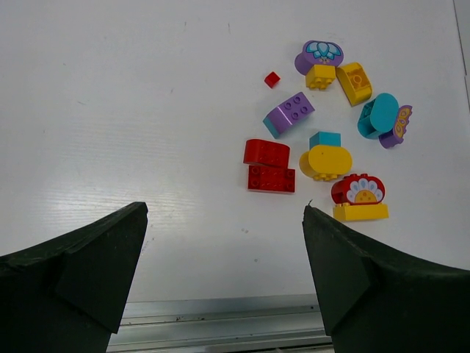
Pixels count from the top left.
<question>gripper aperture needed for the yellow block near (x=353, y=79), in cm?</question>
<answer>4.0cm</answer>
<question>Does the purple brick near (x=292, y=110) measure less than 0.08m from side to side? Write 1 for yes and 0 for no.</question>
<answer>1</answer>
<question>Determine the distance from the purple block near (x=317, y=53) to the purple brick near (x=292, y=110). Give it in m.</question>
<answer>0.104m</answer>
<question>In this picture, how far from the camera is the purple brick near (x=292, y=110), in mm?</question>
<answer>375mm</answer>
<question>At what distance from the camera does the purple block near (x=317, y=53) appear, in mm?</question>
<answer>406mm</answer>
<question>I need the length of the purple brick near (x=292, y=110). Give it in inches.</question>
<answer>2.5in</answer>
